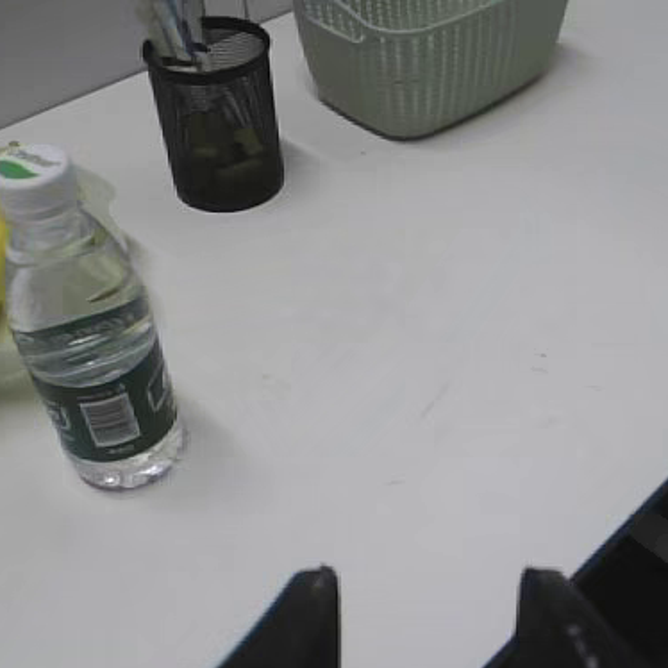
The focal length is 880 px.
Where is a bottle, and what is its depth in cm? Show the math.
Pixel: (77, 311)
Opposite edges: (14, 340), (144, 290)
Size in pixels = √((144 - 14)² + (340 - 290)²) = 139 px
Physical size ≈ 5.6 cm
Depth = focal length · physical size / size in pixels = 880 · 5.6 / 139 = 35.5 cm
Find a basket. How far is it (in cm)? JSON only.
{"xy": [408, 66], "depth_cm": 61.7}
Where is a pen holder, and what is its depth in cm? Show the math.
Pixel: (213, 99)
Opposite edges: (159, 121), (273, 108)
Size in pixels = √((273 - 159)² + (121 - 108)²) = 115 px
Physical size ≈ 7.6 cm
Depth = focal length · physical size / size in pixels = 880 · 7.6 / 115 = 58.2 cm
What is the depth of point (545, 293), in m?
0.540
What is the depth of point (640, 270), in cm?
55.5
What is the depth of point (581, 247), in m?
0.571
